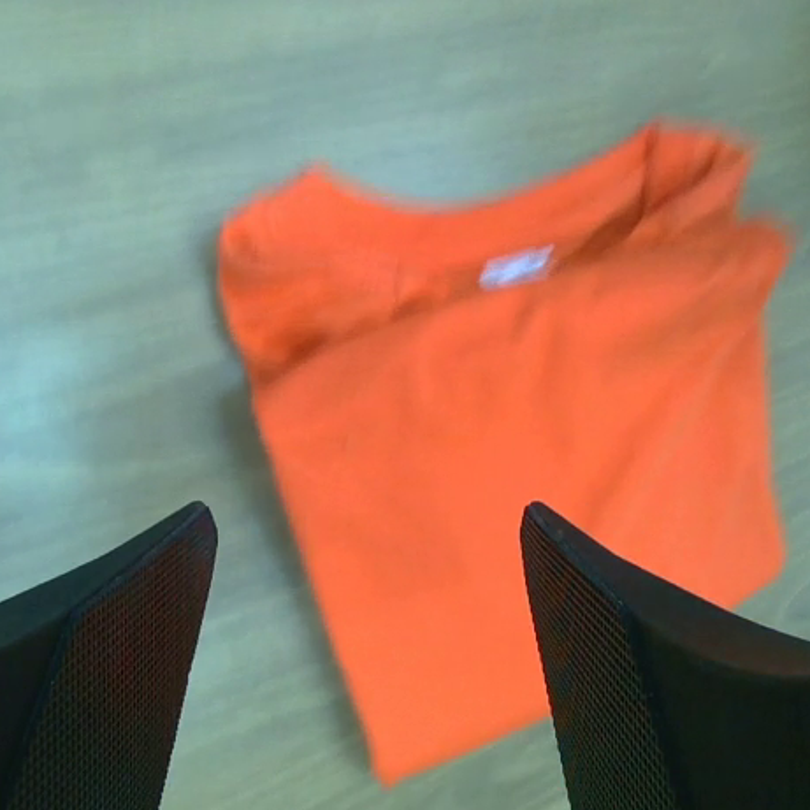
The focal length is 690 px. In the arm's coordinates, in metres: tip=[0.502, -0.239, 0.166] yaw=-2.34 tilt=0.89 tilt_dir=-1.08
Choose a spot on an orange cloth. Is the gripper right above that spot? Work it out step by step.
Orange cloth: pixel (436, 390)
Spot straight below the gripper: (271, 470)
Gap right in the picture ~ 0.062 m
Gap up in the picture ~ 0.028 m
Picture right, in the arm's axes = (cos(yaw), sin(yaw)) = (cos(-2.34), sin(-2.34)) = (-0.696, -0.718)
Picture up, in the arm's axes = (-sin(yaw), cos(yaw)) = (0.718, -0.696)
Move = gap right * picture right + gap up * picture up = 0.062 * (-0.696, -0.718) + 0.028 * (0.718, -0.696) = (-0.023, -0.064) m
Target = tip + move = (0.502, -0.239) + (-0.023, -0.064) = (0.479, -0.303) m
Length of the move = sqrt((-0.023)**2 + (-0.064)**2) = 0.068 m
Lined up (within 0.02 m)? 0.068 >= 0.02, so no
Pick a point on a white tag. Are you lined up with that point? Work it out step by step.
White tag: pixel (519, 267)
Spot straight below the gripper: (271, 470)
Gap right in the picture ~ 0.112 m
Gap up in the picture ~ 0.082 m
Picture right, in the arm's axes = (cos(yaw), sin(yaw)) = (cos(-2.34), sin(-2.34)) = (-0.696, -0.718)
Picture up, in the arm's axes = (-sin(yaw), cos(yaw)) = (0.718, -0.696)
Move = gap right * picture right + gap up * picture up = 0.112 * (-0.696, -0.718) + 0.082 * (0.718, -0.696) = (-0.019, -0.137) m
Target = tip + move = (0.502, -0.239) + (-0.019, -0.137) = (0.483, -0.376) m
Length of the move = sqrt((-0.019)**2 + (-0.137)**2) = 0.138 m
Lined up (within 0.02 m)? 0.138 >= 0.02, so no
